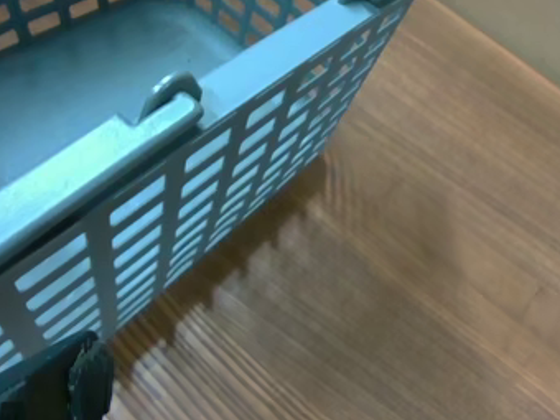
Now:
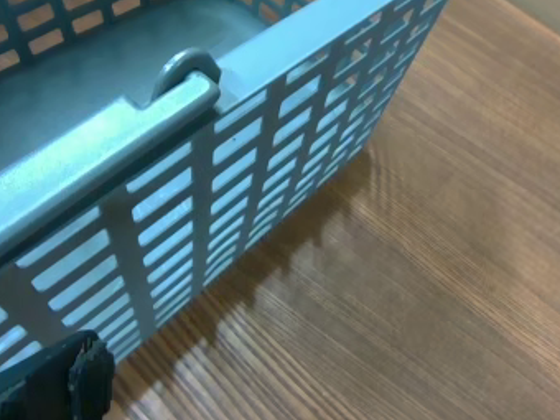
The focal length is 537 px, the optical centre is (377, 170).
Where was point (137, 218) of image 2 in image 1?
[113, 222]
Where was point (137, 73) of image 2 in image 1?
[98, 78]
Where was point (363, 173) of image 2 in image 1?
[318, 178]
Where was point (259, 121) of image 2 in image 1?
[228, 132]
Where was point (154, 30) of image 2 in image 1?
[112, 34]
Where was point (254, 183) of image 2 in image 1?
[219, 189]
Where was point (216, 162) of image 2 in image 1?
[187, 170]
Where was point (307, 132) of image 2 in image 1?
[270, 141]
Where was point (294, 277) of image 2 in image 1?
[251, 278]
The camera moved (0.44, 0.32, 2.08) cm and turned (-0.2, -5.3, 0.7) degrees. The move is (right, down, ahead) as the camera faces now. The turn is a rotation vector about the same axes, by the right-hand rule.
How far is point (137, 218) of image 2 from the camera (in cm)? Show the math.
Match in image 1: (113, 222)
Lens distortion: small
Corrected for the turn = (113, 222) rotated by (0.2, 5.3, -0.7) degrees = (173, 221)
Disparity in x = 173 - 137 = 36 px
Pixels from centre = 173 - 377 = -204 px
Depth = (focal length * move right - pixels from centre * move ahead) / disparity = (537 * 0.44 - (-204) * 2.08) / 36 = (236.28 - (-424.32)) / 36 = 660.6 / 36 = 18.4 cm
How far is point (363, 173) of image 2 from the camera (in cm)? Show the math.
Match in image 1: (318, 178)
Lens distortion: small
Corrected for the turn = (318, 178) rotated by (0.2, 5.3, -0.7) degrees = (368, 176)
Disparity in x = 368 - 363 = 5 px, too small to triangulate
Depth: about 47.7 cm
